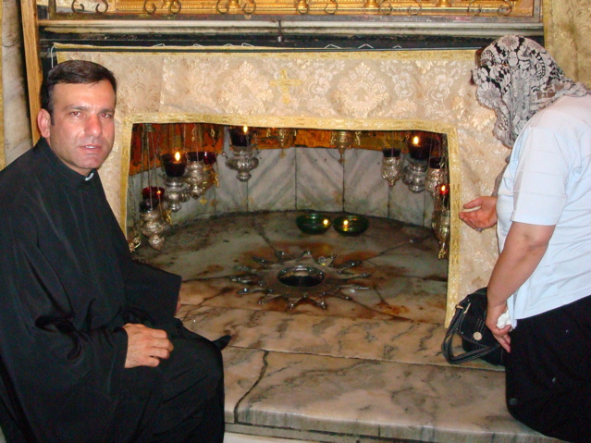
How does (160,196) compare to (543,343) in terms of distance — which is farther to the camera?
(160,196)

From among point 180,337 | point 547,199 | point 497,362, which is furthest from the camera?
point 497,362

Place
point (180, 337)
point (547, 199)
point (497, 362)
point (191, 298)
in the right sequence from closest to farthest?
1. point (547, 199)
2. point (180, 337)
3. point (497, 362)
4. point (191, 298)

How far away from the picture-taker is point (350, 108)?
269cm

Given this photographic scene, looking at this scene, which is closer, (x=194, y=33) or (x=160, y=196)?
(x=194, y=33)

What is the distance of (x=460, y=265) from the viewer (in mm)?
2769

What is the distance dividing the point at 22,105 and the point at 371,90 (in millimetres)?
1745

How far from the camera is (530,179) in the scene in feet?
5.70

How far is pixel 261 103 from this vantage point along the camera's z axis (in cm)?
276

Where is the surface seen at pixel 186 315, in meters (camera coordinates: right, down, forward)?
(-0.55, 0.48, 3.09)

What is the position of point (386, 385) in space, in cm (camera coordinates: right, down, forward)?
(36, 66, 245)

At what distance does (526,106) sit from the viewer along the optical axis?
1917 millimetres

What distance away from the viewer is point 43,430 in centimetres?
178

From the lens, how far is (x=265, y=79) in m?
2.73

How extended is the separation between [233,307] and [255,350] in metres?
0.51

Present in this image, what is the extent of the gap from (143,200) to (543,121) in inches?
92.6

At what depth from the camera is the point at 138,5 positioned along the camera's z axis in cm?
375

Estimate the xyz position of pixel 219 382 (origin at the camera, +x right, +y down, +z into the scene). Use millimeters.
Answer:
(-259, 549, 2086)

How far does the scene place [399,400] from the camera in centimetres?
234

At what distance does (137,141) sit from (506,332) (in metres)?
2.53

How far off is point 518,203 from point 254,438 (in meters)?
1.29

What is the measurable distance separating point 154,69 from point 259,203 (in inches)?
82.1

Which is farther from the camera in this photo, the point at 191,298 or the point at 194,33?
the point at 191,298
